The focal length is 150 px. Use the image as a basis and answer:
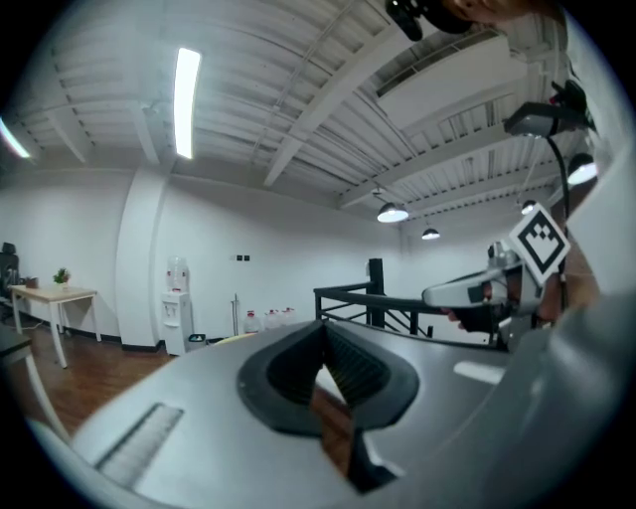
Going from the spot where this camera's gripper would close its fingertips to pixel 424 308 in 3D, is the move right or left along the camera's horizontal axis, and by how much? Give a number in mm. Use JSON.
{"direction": "right", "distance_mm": 561}

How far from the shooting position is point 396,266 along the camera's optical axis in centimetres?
495.4

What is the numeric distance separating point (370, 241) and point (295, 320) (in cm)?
294.9

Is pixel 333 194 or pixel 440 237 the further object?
pixel 440 237

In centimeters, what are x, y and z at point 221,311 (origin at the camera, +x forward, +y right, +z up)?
(184.4, -138.4, -87.7)

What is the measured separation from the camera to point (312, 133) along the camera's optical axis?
1627 mm

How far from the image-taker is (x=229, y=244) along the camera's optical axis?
203.1cm

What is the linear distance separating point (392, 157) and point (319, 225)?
1.829 meters

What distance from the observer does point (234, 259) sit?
205.7 cm

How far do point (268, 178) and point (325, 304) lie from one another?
2530mm

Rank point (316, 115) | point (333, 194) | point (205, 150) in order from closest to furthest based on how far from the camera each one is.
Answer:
1. point (316, 115)
2. point (205, 150)
3. point (333, 194)

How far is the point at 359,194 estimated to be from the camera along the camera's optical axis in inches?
114.61

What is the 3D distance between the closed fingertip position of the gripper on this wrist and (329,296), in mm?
1216

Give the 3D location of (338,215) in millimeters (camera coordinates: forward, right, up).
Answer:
(3424, 496, 841)

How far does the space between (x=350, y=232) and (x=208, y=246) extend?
2989mm

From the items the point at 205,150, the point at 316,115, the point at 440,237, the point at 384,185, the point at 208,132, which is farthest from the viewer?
the point at 440,237

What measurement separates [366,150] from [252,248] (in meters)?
2.294

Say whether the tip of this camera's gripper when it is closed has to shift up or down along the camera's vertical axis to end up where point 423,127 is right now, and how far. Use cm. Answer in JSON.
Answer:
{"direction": "up", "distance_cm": 139.5}

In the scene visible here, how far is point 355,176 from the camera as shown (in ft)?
8.552

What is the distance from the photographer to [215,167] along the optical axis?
1.861 m

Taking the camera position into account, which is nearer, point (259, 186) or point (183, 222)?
point (183, 222)

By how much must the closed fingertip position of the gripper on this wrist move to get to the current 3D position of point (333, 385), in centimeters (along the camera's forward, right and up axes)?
(93.2, 13.4, -112.7)

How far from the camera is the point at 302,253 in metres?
2.755

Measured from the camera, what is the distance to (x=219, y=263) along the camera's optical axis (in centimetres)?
191.7

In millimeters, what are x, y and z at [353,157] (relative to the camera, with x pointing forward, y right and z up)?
(2083, 565, 1468)

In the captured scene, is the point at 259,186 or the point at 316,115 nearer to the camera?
the point at 316,115

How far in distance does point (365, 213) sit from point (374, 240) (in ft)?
2.739
